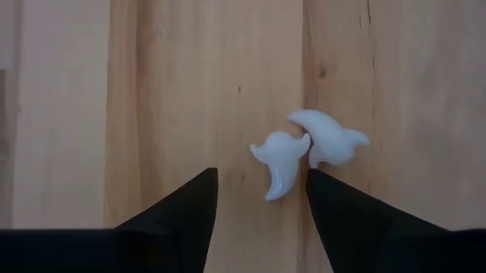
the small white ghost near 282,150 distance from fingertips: 1.5 centimetres.
